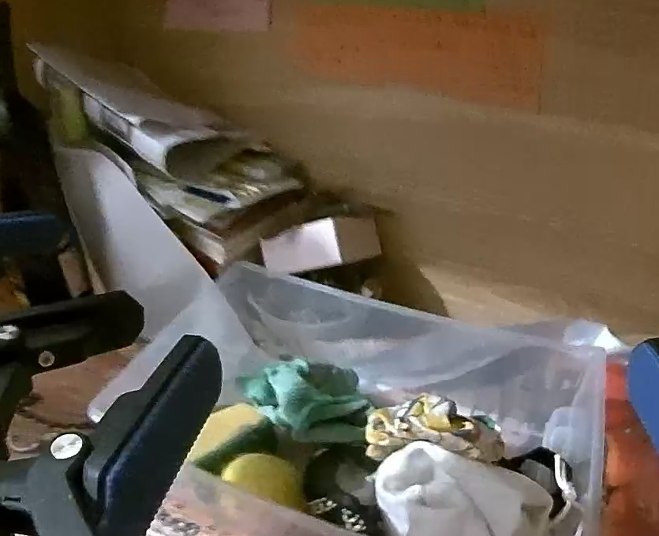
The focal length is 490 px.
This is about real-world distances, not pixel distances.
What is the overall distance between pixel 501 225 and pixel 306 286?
0.504 feet

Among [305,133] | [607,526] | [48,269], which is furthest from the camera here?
[305,133]

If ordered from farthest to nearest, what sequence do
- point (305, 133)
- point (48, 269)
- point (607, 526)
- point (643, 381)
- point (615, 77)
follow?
point (305, 133), point (48, 269), point (615, 77), point (607, 526), point (643, 381)

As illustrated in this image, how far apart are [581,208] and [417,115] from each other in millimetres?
141

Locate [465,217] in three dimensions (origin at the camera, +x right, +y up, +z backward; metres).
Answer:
(0.105, 0.039, -0.367)

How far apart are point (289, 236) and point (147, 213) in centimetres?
11.5

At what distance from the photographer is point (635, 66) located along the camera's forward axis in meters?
0.24

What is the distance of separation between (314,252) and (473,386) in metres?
0.15

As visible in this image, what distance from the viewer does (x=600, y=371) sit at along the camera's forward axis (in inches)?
9.70

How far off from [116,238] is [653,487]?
0.43m

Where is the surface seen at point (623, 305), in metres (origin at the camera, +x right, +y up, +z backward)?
(0.222, -0.035, -0.322)

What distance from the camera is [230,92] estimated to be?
0.44m

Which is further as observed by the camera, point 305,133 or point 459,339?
point 305,133

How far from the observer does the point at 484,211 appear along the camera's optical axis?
0.35 m

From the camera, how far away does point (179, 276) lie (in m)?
0.37

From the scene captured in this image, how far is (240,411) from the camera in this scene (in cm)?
28.8

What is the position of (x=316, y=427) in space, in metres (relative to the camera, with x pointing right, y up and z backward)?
(-0.009, -0.087, -0.257)

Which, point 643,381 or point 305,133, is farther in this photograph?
point 305,133

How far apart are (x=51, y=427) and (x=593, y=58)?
1.507ft

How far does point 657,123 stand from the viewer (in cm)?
25.2

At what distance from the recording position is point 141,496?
0.08 m

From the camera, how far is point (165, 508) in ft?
0.85

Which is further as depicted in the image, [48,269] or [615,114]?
[48,269]
